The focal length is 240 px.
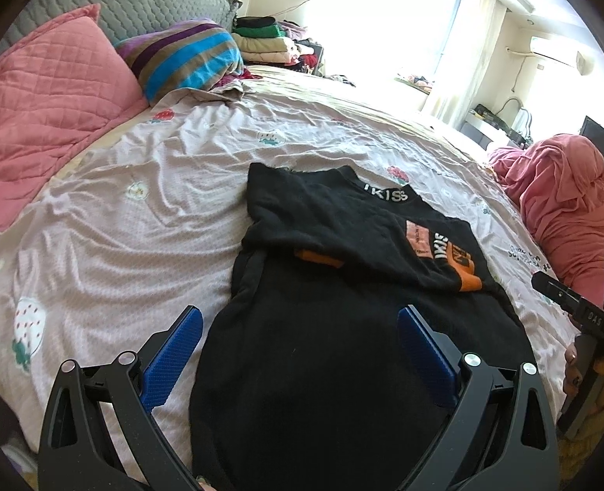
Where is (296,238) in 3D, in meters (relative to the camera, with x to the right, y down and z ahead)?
(-0.005, -0.007, 0.229)

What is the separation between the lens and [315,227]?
25.1 centimetres

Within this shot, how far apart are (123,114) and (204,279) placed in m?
0.558

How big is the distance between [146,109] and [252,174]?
49.1cm

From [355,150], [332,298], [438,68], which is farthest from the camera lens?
[438,68]

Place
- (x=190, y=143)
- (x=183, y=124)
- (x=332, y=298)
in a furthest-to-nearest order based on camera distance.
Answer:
(x=183, y=124), (x=190, y=143), (x=332, y=298)

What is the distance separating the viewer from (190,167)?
0.322 metres

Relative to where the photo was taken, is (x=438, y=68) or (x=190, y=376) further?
(x=438, y=68)

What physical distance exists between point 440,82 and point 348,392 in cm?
327.4

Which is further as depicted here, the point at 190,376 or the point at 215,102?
the point at 215,102

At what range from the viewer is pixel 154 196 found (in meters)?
0.262

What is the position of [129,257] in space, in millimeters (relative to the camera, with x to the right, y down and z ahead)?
(-164, 12, 186)

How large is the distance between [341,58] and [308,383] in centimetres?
299.9

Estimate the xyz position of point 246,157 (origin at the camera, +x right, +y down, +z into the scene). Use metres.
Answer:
(-0.091, -0.144, 0.369)

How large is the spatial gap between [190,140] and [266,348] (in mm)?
372

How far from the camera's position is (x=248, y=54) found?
4.405ft

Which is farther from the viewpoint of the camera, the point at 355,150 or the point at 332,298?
the point at 355,150

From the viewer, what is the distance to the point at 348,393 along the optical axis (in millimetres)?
147

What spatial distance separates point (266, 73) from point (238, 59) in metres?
0.413

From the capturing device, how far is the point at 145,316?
0.155 m

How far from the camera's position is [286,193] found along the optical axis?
286 millimetres

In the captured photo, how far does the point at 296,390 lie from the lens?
0.137 metres

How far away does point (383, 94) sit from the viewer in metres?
2.315
